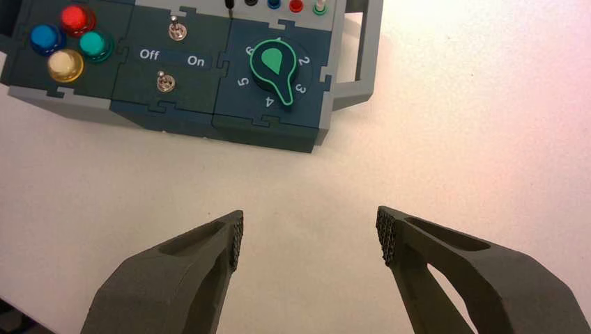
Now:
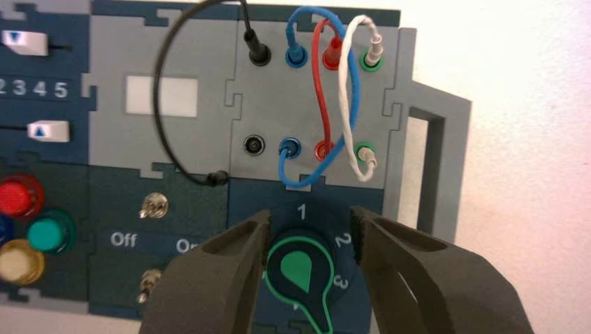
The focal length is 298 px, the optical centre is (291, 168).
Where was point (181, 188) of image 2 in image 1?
[197, 24]
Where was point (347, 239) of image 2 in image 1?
[306, 60]
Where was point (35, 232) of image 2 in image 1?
[85, 39]
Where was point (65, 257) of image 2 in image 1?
[100, 65]
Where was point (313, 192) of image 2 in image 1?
[286, 31]
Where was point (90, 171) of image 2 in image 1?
[134, 9]
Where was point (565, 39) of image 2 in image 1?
out of view
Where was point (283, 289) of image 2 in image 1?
[261, 73]
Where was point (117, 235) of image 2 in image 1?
[145, 51]
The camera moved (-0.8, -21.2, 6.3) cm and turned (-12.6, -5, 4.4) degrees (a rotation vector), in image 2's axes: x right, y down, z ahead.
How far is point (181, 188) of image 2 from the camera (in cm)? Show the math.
Match in image 1: (197, 24)
Lens distortion: small
Corrected for the turn = (197, 24) rotated by (12.6, 5, -4.4) degrees = (199, -54)
Disparity in y = -54 − 188 = -242 px
Pixels from centre = -54 − 168 = -222 px
Depth = (focal length × move down − pixels from centre × move ahead) ÷ disparity = (298 × (-21.2) − (-222) × 6.3) ÷ (-242) = (-6317.6 − (-1398.6)) ÷ (-242) = -4919 ÷ (-242) = 20.3 cm
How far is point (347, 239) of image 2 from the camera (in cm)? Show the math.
Match in image 1: (306, 60)
Lens distortion: small
Corrected for the turn = (306, 60) rotated by (12.6, 5, -4.4) degrees = (323, -25)
Disparity in y = -25 − 239 = -264 px
Pixels from centre = -25 − 168 = -193 px
Depth = (focal length × move down − pixels from centre × move ahead) ÷ disparity = (298 × (-21.2) − (-193) × 6.3) ÷ (-264) = (-6317.6 − (-1215.9)) ÷ (-264) = -5101.7 ÷ (-264) = 19.3 cm
